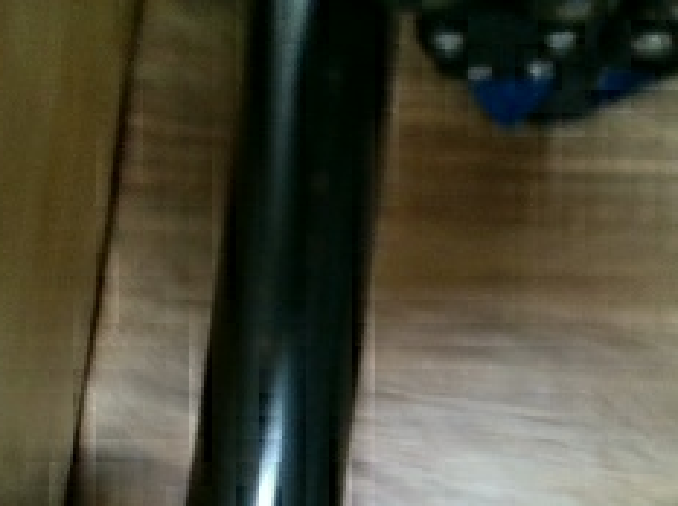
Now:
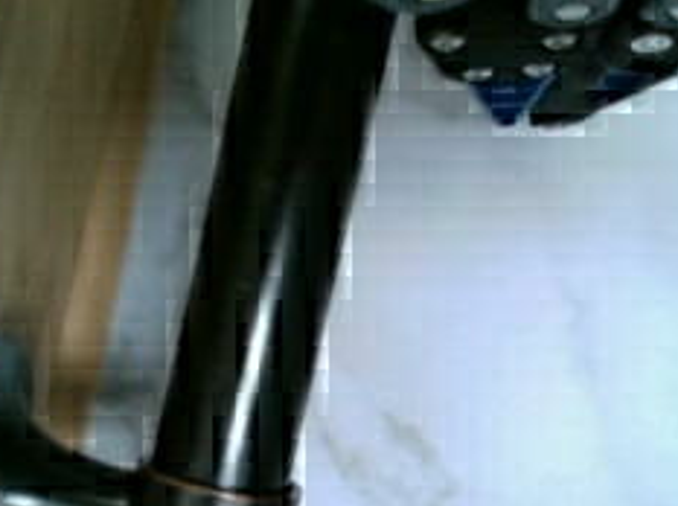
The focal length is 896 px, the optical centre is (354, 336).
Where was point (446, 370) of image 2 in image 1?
out of view
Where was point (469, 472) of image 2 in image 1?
out of view
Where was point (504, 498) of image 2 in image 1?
out of view
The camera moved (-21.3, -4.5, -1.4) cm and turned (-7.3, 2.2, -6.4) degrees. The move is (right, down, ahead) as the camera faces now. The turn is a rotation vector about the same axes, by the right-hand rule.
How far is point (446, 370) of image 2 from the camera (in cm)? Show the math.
In image 1: out of view, so can't triangulate
Depth by eye ≈ 21.6 cm
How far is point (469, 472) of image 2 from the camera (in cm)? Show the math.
In image 1: out of view, so can't triangulate
Depth by eye ≈ 21.6 cm
